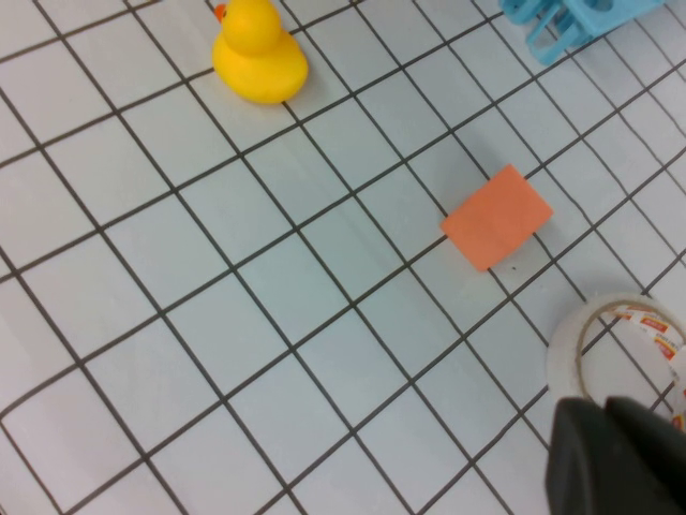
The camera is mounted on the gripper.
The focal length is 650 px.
Q1. Keeping the tape roll at (660, 327) visible while masking the orange cube at (506, 211), from which side of the image should a card slide in: left or right?
a. right b. left
A1. b

Q2. Suppose the orange cube at (506, 211) is rotated so it points at the tape roll at (660, 327). Does it then point left or right in the camera's view?
a. right b. left
A2. a

